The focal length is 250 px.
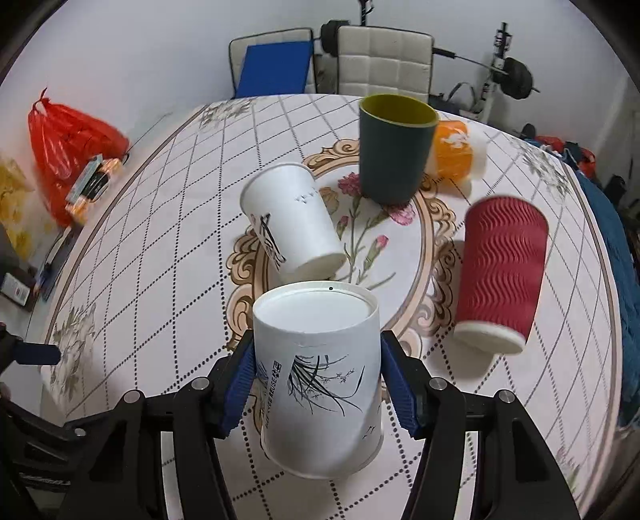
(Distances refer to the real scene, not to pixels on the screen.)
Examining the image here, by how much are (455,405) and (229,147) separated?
0.414 meters

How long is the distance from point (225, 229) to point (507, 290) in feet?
0.889

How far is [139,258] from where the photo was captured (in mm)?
257

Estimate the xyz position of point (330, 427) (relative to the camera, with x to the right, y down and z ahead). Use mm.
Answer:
(5, 63, 86)

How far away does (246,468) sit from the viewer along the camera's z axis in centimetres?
14.2

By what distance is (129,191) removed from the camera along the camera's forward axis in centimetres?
33.1

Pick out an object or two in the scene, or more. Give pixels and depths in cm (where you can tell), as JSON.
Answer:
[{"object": "black plant drawing", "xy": [320, 372], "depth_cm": 8.5}, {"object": "round patterned table", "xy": [160, 256], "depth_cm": 25.3}, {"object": "red bag", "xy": [68, 148]}, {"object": "dark green cup", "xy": [394, 148], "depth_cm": 17.1}, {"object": "orange cup", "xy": [456, 152], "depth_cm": 19.6}, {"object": "red ribbed cup", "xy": [500, 276], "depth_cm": 13.3}]

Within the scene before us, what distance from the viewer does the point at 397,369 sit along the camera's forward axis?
85mm

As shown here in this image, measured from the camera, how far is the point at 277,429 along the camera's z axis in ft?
0.306

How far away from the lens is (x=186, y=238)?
0.261 metres

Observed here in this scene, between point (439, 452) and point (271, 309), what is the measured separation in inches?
3.26

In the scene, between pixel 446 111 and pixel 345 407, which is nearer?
pixel 345 407

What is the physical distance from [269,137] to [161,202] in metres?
0.193

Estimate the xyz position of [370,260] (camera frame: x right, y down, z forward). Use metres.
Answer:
(0.048, -0.010, 0.222)

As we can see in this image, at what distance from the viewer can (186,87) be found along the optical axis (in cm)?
65.7

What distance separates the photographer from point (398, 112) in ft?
0.592

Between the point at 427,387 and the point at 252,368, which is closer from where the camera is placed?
the point at 427,387

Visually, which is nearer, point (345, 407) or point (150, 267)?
point (345, 407)
